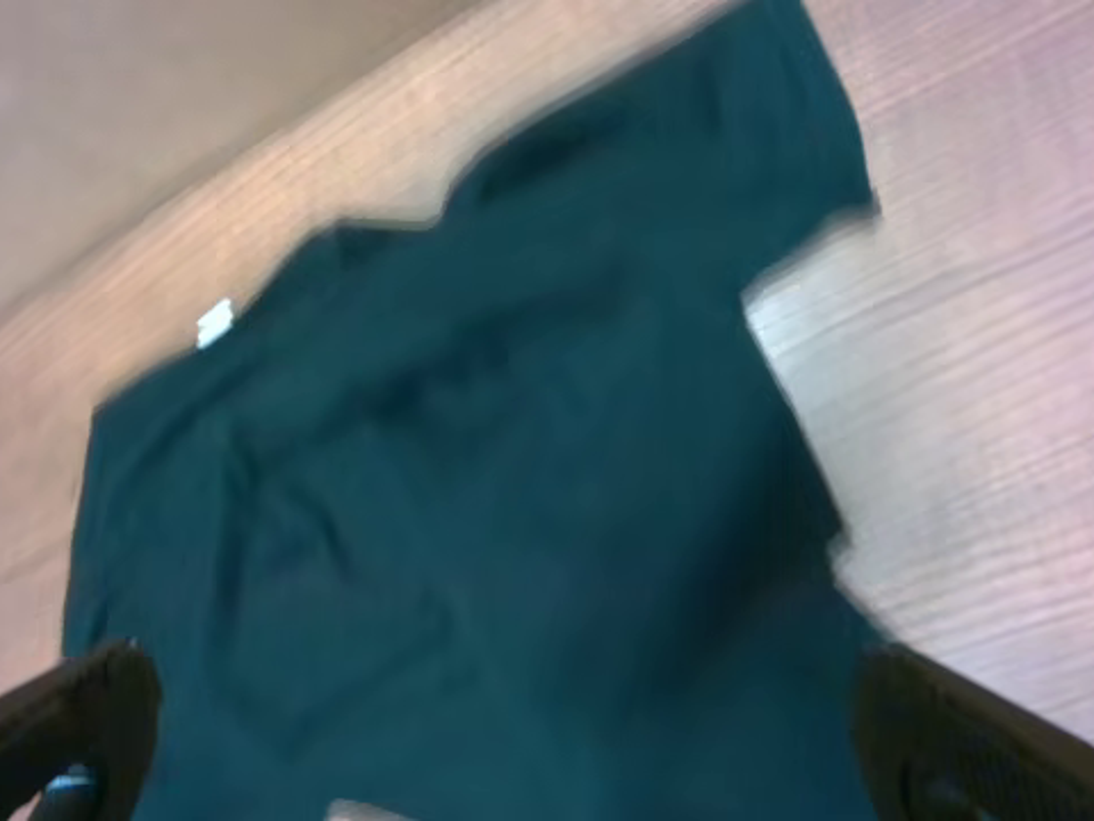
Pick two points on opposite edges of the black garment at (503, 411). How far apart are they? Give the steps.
Actual size ≈ 40.9 cm
Edges: (100, 413), (788, 410)
Size in pixels = √((788 - 100)² + (413 - 410)²) = 688 px
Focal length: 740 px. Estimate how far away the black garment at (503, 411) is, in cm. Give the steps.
Distance = focal length × actual size / size in pixels = 740 × 40.9 / 688 = 44.0 cm
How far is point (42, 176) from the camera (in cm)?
40.5
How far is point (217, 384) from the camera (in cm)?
42.2
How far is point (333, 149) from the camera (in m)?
0.439
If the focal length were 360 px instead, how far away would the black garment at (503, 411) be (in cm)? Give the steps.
Distance = focal length × actual size / size in pixels = 360 × 40.9 / 688 = 21.4 cm
